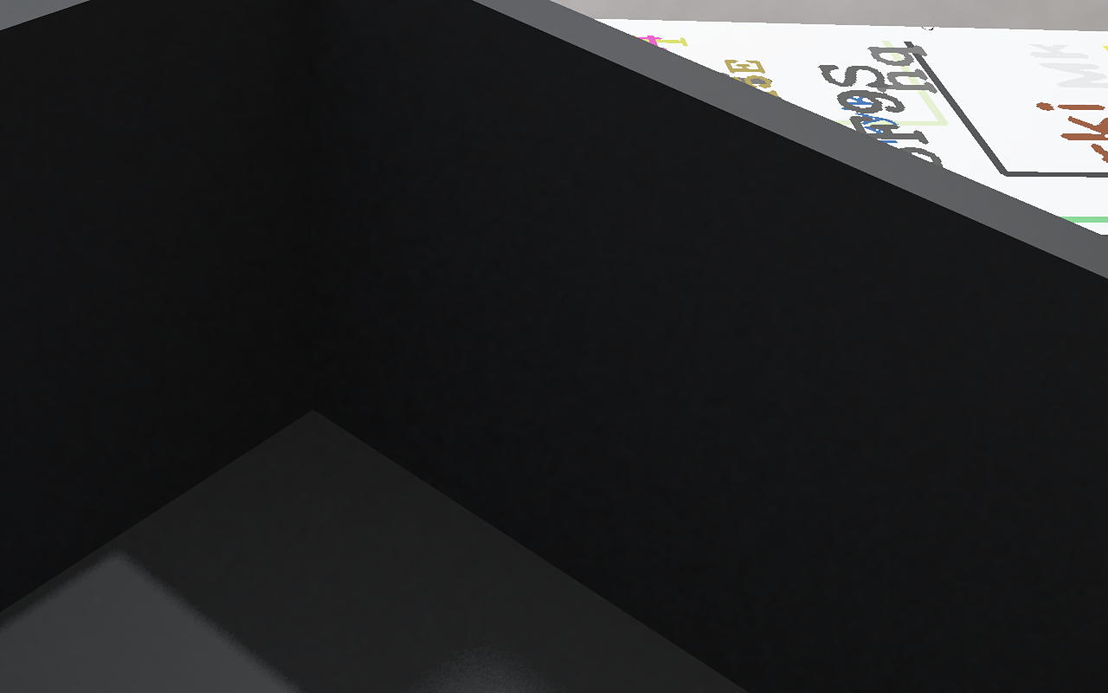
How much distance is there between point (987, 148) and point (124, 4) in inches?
12.57

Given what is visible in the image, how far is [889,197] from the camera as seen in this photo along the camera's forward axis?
20.5 centimetres

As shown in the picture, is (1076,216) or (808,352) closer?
(808,352)

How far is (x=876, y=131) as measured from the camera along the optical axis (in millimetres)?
469

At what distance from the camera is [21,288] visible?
0.241 m

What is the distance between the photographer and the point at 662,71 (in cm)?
22.5

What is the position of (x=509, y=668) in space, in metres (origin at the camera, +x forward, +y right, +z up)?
(0.275, -0.009, -0.063)

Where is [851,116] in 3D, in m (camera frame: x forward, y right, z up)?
(0.476, 0.101, 0.078)

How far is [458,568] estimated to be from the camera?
0.965ft

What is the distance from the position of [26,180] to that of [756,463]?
5.22 inches

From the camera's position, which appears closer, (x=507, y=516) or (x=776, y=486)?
(x=776, y=486)

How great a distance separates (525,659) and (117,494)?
0.090 m

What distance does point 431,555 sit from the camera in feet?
0.972

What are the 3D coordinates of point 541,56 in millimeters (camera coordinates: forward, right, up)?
(235, -2, 49)

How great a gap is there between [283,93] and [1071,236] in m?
0.150

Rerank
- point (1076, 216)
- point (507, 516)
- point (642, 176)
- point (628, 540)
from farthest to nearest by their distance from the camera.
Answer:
point (1076, 216), point (507, 516), point (628, 540), point (642, 176)

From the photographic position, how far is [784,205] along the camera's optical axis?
218 mm

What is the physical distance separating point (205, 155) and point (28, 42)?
0.047 metres

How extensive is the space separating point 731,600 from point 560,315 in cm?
6.3

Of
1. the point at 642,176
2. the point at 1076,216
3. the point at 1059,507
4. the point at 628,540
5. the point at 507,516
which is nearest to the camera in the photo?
the point at 1059,507

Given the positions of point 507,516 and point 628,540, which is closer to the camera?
point 628,540

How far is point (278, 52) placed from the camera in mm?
266

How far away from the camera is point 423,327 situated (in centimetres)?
28.8
